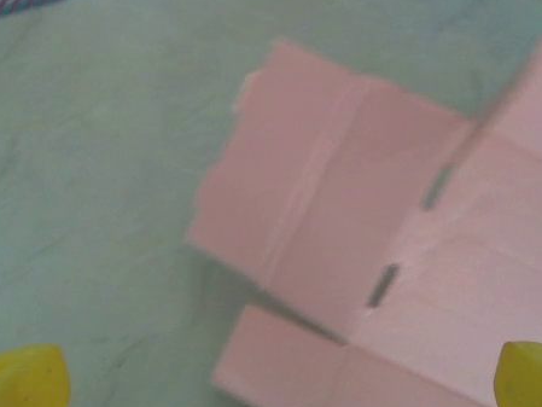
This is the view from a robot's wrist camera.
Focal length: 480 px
So how far away from us is the spot at pixel x=255, y=353 in this picture (centimeters)?
About 19.9 cm.
So how far away from us is the spot at pixel x=268, y=139 in this picture (centimeters)?
About 19.7 cm.
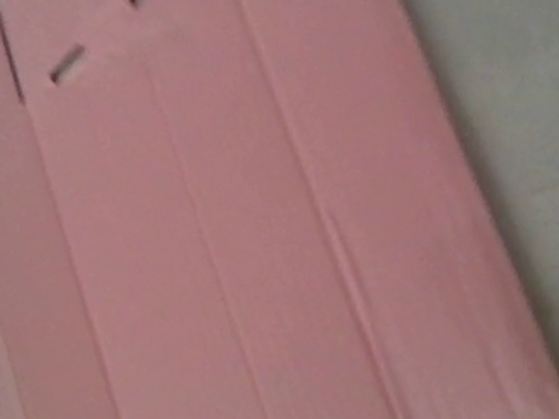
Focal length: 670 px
So how far away from us is the spot at pixel x=340, y=92 in this picture (centimeters)?
About 16.0 cm.
So how far away from us is the spot at pixel x=368, y=94 in this picture (centimeters)?
About 15.5 cm.
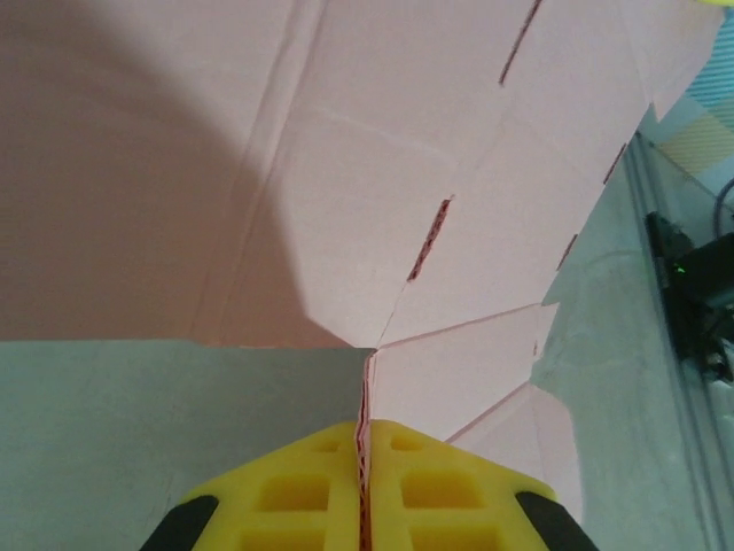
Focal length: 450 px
So how far away from us is the spot at pixel x=710, y=170 in this picture (centimeters)?
About 68.5 cm.
So how far away from us is the spot at pixel x=624, y=230 in this picture (centimeters)?
About 47.8 cm.
